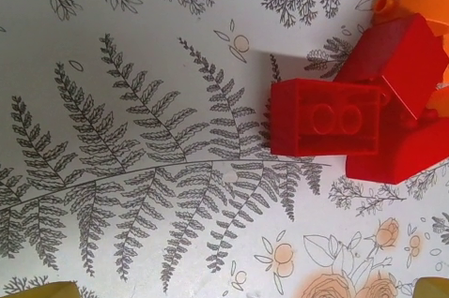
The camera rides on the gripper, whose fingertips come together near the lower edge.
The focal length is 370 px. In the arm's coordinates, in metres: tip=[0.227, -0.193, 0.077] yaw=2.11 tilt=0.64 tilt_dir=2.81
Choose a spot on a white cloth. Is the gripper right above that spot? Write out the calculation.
White cloth: at (124, 171)
Where the gripper would land: (168, 239)
Offset right in the picture ≈ -0.018 m
Offset up in the picture ≈ 0.029 m
Picture right, in the arm's axes = (cos(yaw), sin(yaw)) = (cos(2.11), sin(2.11)) = (-0.513, 0.858)
Picture up, in the arm's axes = (-sin(yaw), cos(yaw)) = (-0.858, -0.513)
Move = offset right * picture right + offset up * picture up = -0.018 * (-0.513, 0.858) + 0.029 * (-0.858, -0.513) = (-0.016, -0.030) m
Target = tip + move = (0.227, -0.193) + (-0.016, -0.030) = (0.211, -0.223) m
Length of the move = sqrt((-0.016)^2 + (-0.030)^2) = 0.034 m
Lined up (within 0.02 m)? 0.034 >= 0.02, so no
